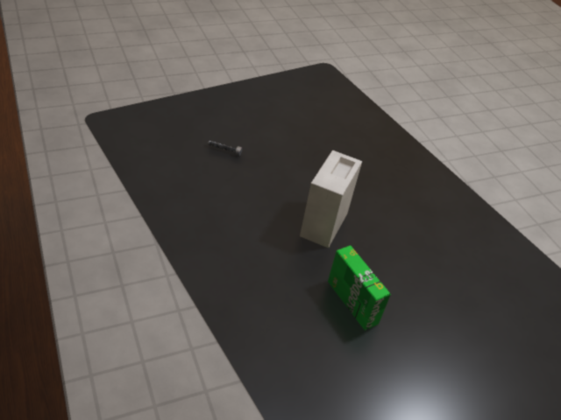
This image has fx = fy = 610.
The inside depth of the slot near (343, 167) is 7 millimetres.
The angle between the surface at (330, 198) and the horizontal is 90 deg.
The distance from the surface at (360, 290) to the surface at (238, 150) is 253 millimetres.
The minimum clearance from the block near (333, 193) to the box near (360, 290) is 39 millimetres.
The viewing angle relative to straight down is 46 deg.
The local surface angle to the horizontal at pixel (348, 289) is 90 deg.
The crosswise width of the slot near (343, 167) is 17 millimetres.
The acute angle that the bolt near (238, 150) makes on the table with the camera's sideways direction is 17 deg.
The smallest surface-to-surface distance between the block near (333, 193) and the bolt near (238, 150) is 116 millimetres.
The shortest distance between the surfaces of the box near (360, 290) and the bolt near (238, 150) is 205 millimetres.
